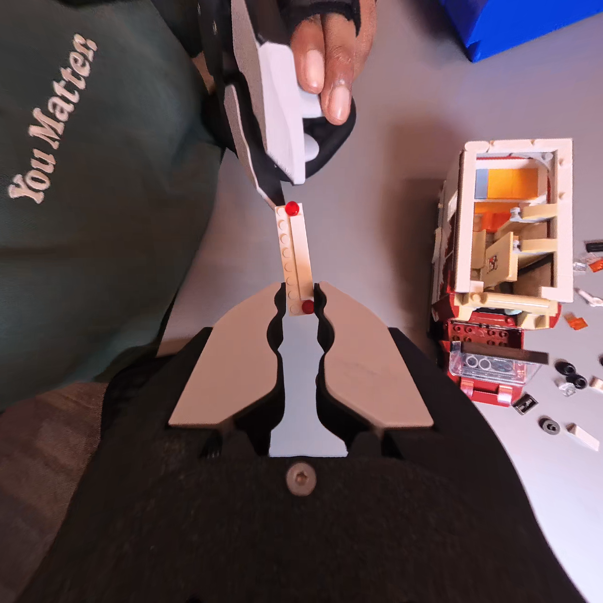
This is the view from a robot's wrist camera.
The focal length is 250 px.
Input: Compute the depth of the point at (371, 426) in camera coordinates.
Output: 2.5 inches
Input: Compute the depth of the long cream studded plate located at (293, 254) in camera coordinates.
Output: 5.7 inches
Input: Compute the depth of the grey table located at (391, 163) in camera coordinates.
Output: 10.5 inches
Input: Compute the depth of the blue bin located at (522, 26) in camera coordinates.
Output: 9.3 inches
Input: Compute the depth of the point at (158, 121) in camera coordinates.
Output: 9.4 inches
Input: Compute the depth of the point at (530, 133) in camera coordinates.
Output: 9.5 inches
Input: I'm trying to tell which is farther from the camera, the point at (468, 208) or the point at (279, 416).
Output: the point at (468, 208)
